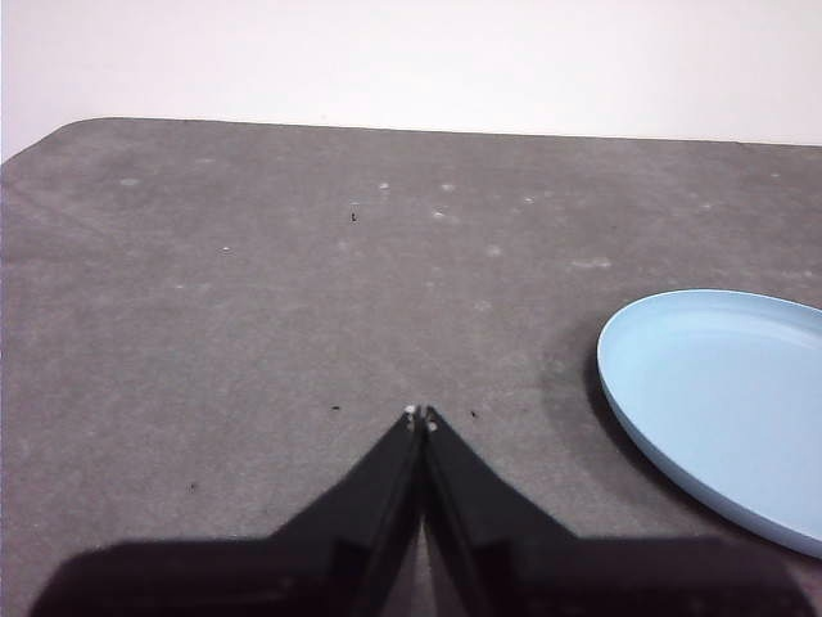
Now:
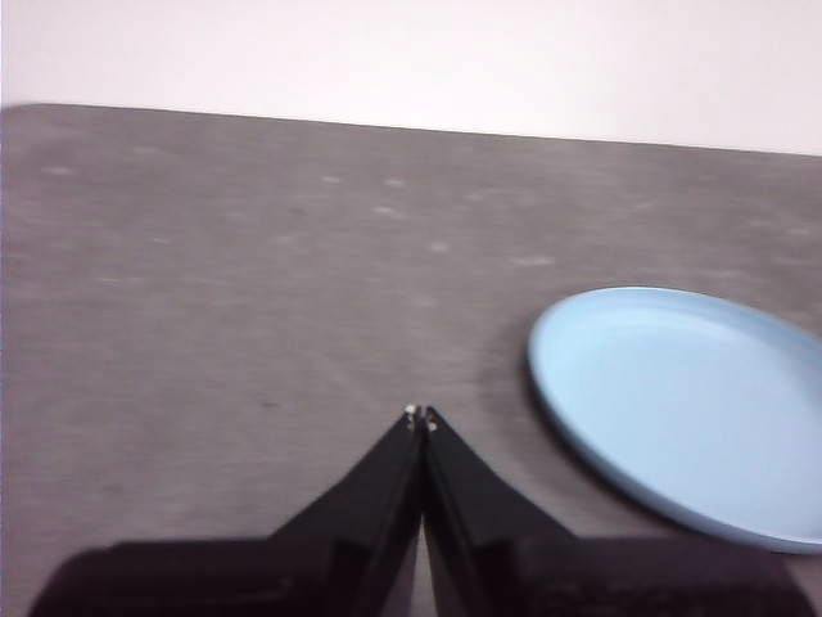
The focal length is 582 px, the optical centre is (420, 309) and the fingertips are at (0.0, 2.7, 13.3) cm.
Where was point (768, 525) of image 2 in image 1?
out of view
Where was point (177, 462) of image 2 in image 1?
[253, 462]
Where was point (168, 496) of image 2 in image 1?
[246, 495]
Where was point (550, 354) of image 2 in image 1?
[612, 358]
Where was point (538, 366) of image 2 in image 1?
[602, 371]
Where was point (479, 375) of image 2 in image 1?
[542, 380]
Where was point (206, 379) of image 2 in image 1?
[276, 382]
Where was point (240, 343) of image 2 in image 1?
[306, 347]
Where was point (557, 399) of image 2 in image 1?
[619, 403]
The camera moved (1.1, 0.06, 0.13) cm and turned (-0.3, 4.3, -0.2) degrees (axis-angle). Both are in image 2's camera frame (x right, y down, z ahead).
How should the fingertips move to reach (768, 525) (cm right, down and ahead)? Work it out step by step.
Same point in image 1: out of view, so can't triangulate
Estimated depth ≈ 26.9 cm
Right of the camera = (x − centre x) × depth / focal length = (768 − 420) × 26.9 / 582 = 16.1 cm
Down from the camera = (y − centre y) × depth / focal length = (525 − 309) × 26.9 / 582 = 10.0 cm
From the fingertips = (right, down, depth) − fingertips = (16.1, 10.0, 26.9) − (0.0, 2.7, 13.3) = (16.1, 7.3, 13.6) cm
Between the fingers? no
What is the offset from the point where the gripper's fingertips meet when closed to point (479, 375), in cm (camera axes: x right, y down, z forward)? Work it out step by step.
Same point in image 1: (542, 380)
Lens distortion: small
Without the rotation = (542, 380) rotated by (0.3, -4.3, 0.2) degrees = (497, 376)
Parallax in x = 497 − 479 = 18 px
Pixels from centre = 497 − 420 = 77 px
Depth = (focal length × move right − pixels from centre × move ahead) / parallax = (582 × 1.1 − 77 × 0.13) / 18 = (640.2 − 10.01) / 18 = 630.19 / 18 = 35.0 cm
Right of the camera = (x − centre x) × depth / focal length = (479 − 420) × 35.0 / 582 = 3.5 cm
Down from the camera = (y − centre y) × depth / focal length = (375 − 309) × 35.0 / 582 = 4.0 cm
From the fingertips = (right, down, depth) − fingertips = (3.5, 4.0, 35.0) − (0.0, 2.7, 13.3) = (3.5, 1.3, 21.7) cm
Between the fingers? no
